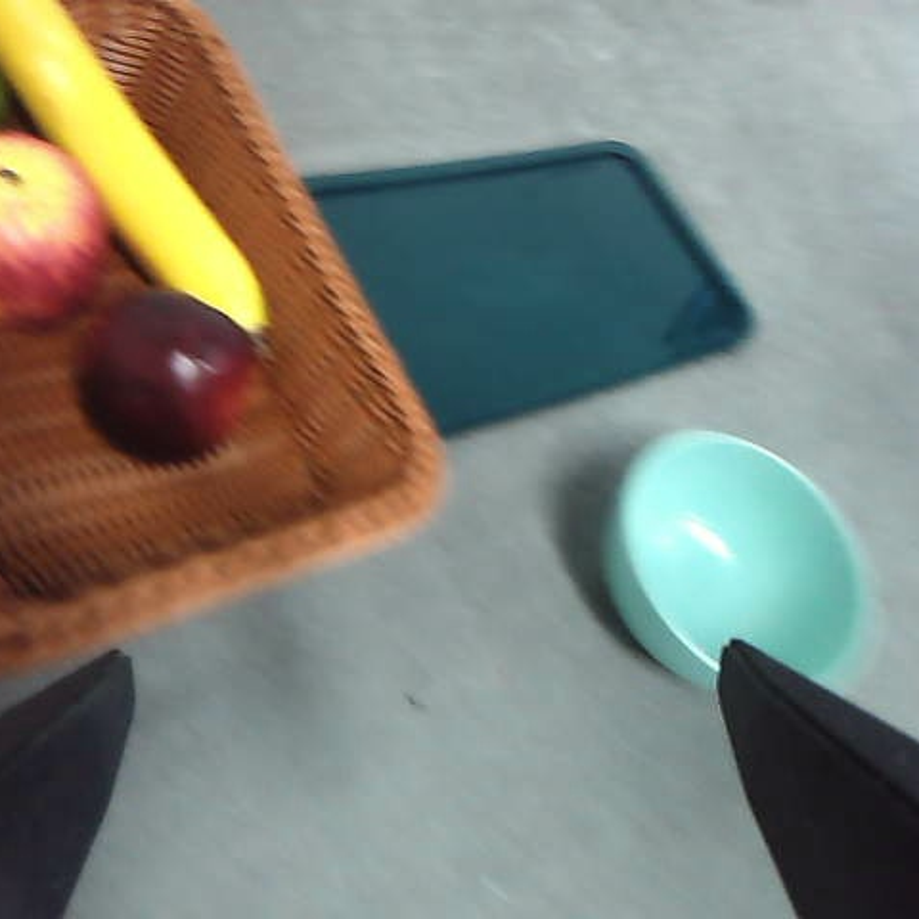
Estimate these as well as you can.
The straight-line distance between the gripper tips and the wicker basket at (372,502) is 20cm.
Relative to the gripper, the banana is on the left.
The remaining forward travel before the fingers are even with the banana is 28cm.
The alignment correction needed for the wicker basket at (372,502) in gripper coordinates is 2cm to the left and 6cm down.
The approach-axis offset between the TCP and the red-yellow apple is 21cm.
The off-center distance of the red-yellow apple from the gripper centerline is 15cm to the left.
